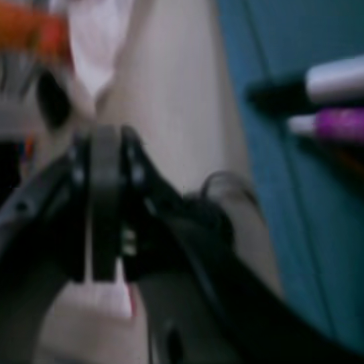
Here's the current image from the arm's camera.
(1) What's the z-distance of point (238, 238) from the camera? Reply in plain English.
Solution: Along the camera's viewing axis, point (238, 238) is 10.9 inches out.
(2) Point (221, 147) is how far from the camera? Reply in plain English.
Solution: Relative to the camera, point (221, 147) sits at a depth of 11.3 inches.
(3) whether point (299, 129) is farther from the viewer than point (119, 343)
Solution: No
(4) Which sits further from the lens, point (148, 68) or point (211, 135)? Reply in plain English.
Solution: Of point (211, 135) and point (148, 68), the more distant from the viewpoint is point (148, 68).
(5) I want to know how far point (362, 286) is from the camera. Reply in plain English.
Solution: The estimated depth of point (362, 286) from the camera is 8.3 inches.
